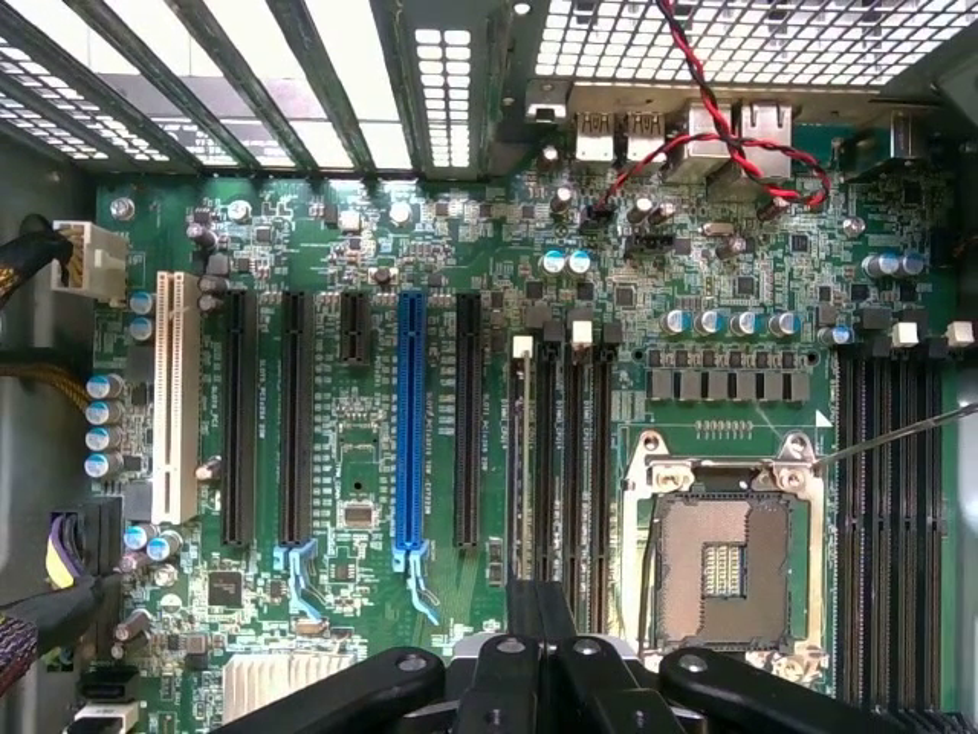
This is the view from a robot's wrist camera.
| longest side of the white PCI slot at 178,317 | 8 cm |
